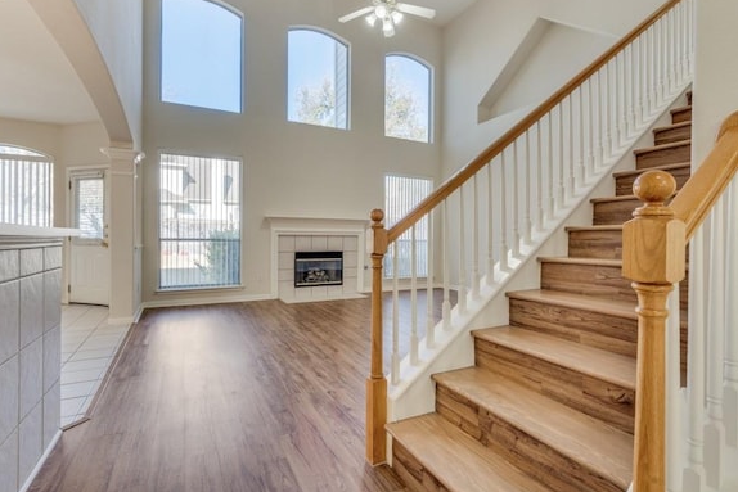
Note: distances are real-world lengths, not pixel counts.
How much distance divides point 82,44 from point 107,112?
50.7 inches

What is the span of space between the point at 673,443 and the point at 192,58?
6638 millimetres

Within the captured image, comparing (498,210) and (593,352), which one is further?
(498,210)

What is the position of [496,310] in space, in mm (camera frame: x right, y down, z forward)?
(713, 356, 2082)

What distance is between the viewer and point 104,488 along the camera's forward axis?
170cm

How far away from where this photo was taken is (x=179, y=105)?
5.48 m

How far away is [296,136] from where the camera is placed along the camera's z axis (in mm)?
6232

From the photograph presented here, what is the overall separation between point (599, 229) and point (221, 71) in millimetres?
5733

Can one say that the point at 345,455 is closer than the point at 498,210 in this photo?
Yes

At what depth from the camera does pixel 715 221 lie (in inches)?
36.1

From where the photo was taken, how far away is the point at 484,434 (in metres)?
1.57

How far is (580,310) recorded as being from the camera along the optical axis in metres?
1.76

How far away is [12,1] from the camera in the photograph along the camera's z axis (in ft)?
9.81

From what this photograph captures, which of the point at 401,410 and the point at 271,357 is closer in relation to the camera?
the point at 401,410

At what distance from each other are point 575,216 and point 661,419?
1943 millimetres

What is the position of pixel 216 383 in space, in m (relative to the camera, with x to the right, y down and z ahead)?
(-1.08, 0.98, 2.79)

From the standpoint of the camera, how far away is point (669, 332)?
0.76 meters

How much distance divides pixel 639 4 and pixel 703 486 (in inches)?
204

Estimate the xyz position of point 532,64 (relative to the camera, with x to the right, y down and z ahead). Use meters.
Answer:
(2.62, -2.89, 5.85)

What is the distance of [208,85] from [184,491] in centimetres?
557

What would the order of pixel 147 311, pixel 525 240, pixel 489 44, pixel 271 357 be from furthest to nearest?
pixel 489 44 → pixel 147 311 → pixel 271 357 → pixel 525 240

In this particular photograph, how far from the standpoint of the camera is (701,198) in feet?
2.63

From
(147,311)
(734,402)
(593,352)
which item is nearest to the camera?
(734,402)
